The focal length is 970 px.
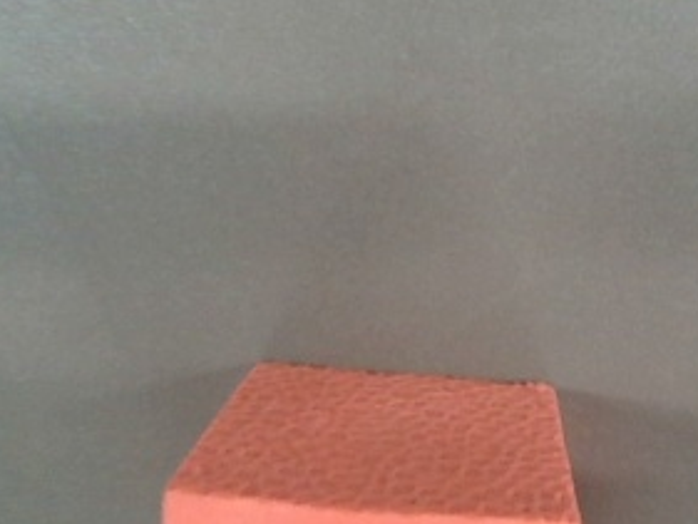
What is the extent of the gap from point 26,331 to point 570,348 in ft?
0.354

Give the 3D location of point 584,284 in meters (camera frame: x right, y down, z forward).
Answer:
(0.045, 0.004, 0.180)

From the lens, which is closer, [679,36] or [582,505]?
[679,36]

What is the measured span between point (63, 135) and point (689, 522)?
5.67 inches

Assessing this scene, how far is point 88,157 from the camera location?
19.0 cm

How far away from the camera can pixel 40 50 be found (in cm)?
18.7

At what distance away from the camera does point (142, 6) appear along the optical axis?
18.3 centimetres

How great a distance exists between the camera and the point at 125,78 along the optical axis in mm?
186

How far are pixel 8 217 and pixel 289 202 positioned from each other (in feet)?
0.181

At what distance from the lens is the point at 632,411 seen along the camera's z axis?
184 mm

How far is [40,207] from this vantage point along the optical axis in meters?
0.194

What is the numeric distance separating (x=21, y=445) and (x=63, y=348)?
0.023 metres

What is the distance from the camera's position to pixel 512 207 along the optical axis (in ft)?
0.589

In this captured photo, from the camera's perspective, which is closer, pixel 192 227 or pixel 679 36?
pixel 679 36

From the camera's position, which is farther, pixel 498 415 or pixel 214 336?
pixel 214 336

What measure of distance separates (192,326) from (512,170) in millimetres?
70

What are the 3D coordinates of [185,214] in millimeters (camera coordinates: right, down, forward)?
(-31, -9, 190)

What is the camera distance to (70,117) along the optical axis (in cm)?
18.9

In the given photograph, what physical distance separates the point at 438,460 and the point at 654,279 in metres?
0.057

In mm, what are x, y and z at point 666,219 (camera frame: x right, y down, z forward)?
(60, -8, 176)

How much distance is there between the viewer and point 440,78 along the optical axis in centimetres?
17.7
